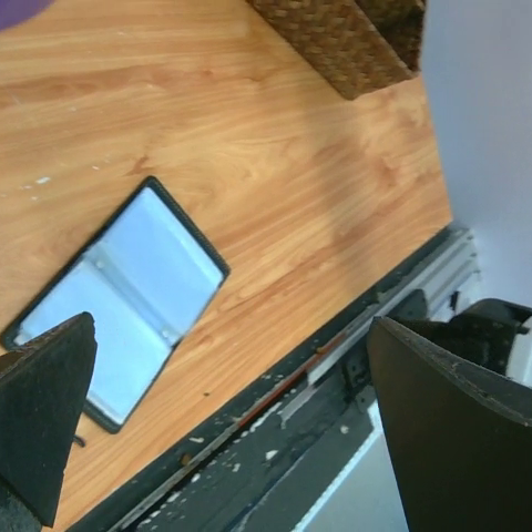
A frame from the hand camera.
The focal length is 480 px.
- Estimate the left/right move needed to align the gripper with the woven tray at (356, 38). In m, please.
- My estimate is 0.112 metres to the right.
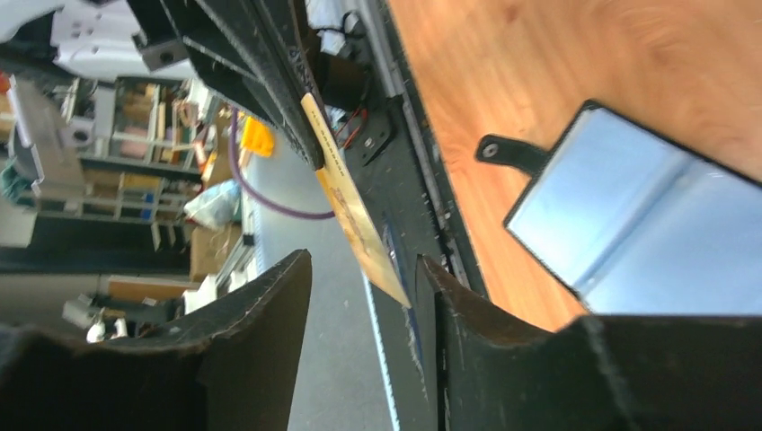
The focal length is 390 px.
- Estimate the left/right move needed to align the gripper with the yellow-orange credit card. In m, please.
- My estimate is 0.011 metres to the left.
